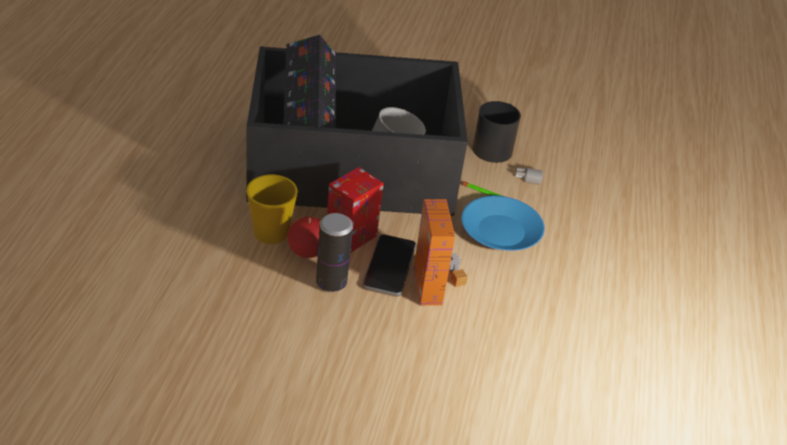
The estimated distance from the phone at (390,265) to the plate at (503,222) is 0.25 m.
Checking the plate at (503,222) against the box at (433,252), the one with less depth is the box.
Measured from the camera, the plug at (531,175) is 1.92 m away.
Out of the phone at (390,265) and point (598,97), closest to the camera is the phone at (390,265).
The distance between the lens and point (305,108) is 1.75 m.
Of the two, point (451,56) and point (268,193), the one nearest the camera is point (268,193).
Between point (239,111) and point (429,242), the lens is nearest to point (429,242).
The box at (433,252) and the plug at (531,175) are 0.42 m apart.
